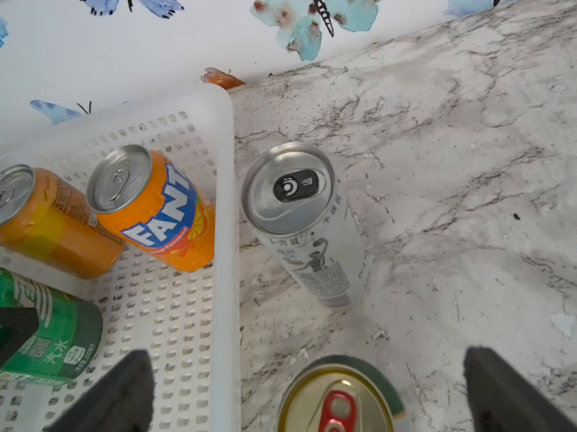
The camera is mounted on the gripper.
- Reading the image from its top edge downward, does the slim silver-white can near [295, 206] come after the gold-top can near [342, 426]?
[A] yes [B] no
- B
- If you covered the half of the photo that doesn't show the part of the white basket near [169, 311], which half would stay visible, left or right?
[A] right [B] left
- B
- Would the horizontal pixel coordinate of the centre be smaller than that of the white basket near [169, 311]?
[A] no [B] yes
- A
- If this photo were rotated 180 degrees, which would then sit nearer the bottom edge, the slim silver-white can near [295, 206] or the gold-top can near [342, 426]?
[A] the gold-top can [B] the slim silver-white can
- B
